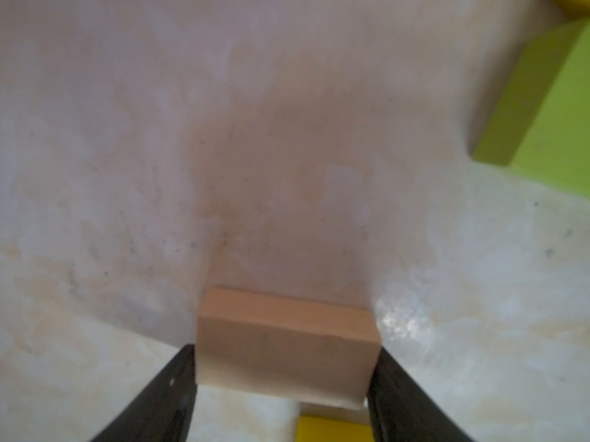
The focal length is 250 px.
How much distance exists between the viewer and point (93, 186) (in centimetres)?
7.8

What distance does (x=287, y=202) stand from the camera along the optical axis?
0.263ft

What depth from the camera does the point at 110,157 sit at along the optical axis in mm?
76

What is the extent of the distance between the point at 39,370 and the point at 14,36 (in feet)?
0.401

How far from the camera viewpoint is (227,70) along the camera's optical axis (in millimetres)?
68

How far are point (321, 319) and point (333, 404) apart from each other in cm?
2.9

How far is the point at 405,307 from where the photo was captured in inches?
3.62

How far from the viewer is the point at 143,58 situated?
67 millimetres

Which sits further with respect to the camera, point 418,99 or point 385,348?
point 385,348

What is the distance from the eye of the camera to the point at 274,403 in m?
0.107

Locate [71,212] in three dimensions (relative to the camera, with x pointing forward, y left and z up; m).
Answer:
(0.081, 0.077, 0.003)

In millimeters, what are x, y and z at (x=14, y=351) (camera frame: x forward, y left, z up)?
(100, 121, -53)

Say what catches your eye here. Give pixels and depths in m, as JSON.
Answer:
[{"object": "plain wood rectangular brick", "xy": [284, 329], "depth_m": 0.078}]

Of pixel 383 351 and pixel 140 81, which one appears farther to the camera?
pixel 383 351

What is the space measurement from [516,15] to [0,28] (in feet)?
0.455

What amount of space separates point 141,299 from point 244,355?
0.045 m

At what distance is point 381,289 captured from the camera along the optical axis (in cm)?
9.0
